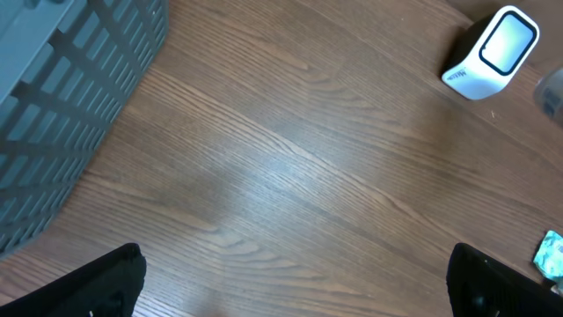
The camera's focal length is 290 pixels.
Quick one: lateral offset from the jaws to the grey basket located at (81, 45)? Round it.
14 cm to the left
How far must the jaws travel forward to reach the level of the grey basket located at (81, 45)? Round it.
about 14 cm
Based on the wrist camera, what up or down move of the end effector aligns it with the grey basket located at (81, 45)? Round it.
6 cm up
